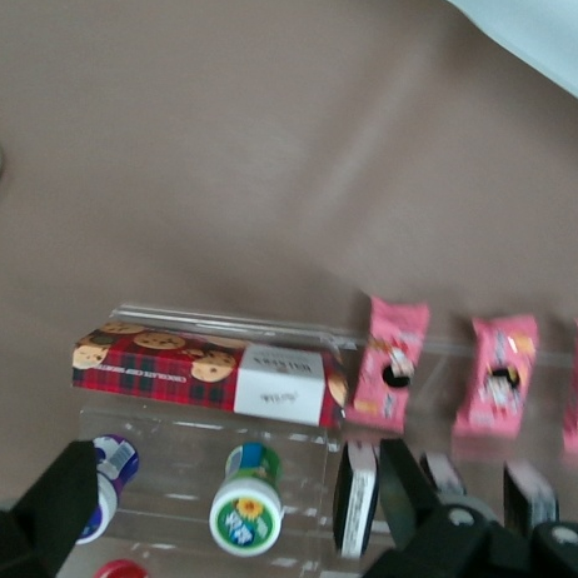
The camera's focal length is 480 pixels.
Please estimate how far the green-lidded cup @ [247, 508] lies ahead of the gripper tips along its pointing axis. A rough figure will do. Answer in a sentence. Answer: Looking down the gripper's axis, the fingertips are behind the green-lidded cup @ [247, 508] by 19 centimeters.
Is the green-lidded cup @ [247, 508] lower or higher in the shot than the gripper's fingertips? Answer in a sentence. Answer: In the shot, the green-lidded cup @ [247, 508] appears lower than the gripper's fingertips.
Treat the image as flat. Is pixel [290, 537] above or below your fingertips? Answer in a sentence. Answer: In the image, pixel [290, 537] is below the fingertips.
